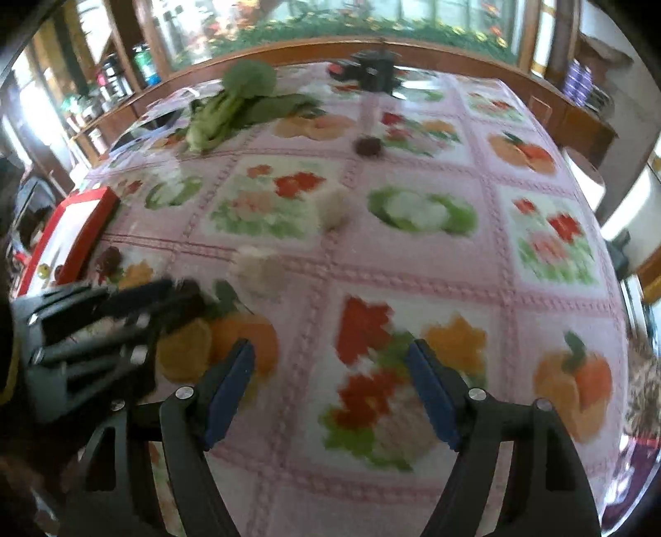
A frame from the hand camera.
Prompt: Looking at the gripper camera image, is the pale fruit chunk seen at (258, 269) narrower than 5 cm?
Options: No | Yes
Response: Yes

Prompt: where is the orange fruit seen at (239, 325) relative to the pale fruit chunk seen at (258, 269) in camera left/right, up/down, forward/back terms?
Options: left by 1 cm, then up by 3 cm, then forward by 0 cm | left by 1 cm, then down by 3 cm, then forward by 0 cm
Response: left by 1 cm, then down by 3 cm, then forward by 0 cm

